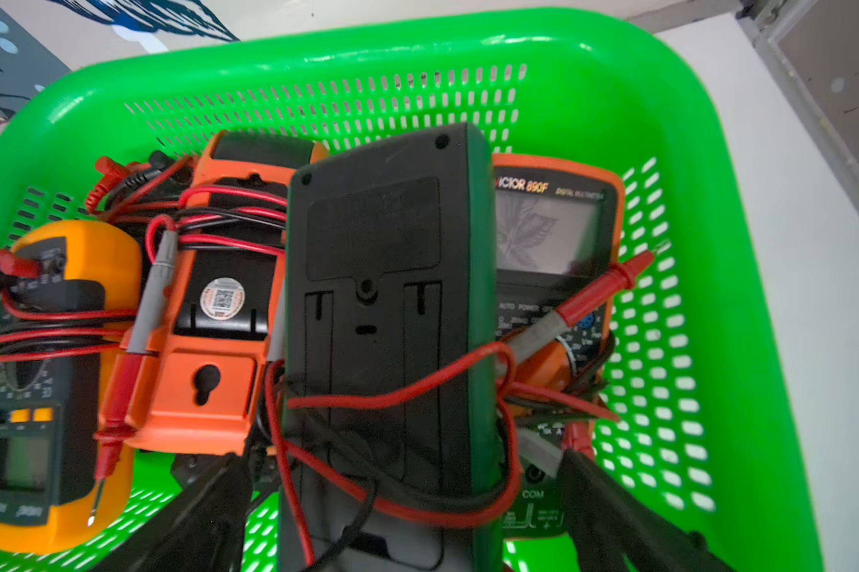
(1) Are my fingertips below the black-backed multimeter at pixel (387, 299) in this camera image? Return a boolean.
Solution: true
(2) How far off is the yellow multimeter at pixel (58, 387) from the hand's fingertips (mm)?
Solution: roughly 161 mm
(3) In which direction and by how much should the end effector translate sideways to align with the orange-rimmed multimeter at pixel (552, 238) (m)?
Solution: right by 0.066 m
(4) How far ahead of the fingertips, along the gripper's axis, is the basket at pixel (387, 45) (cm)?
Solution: roughly 13.4 cm
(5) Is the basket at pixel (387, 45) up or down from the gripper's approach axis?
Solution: up
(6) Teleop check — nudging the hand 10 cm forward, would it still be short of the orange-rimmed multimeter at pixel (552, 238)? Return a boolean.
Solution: false
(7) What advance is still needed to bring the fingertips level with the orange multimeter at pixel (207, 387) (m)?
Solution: roughly 0.048 m
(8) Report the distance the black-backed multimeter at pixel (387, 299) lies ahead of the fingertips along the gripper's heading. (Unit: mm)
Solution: roughly 36 mm
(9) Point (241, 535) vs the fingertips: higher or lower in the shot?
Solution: lower
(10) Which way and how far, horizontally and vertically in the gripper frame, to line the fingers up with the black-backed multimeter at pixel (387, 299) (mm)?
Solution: left by 5 mm, then up by 33 mm
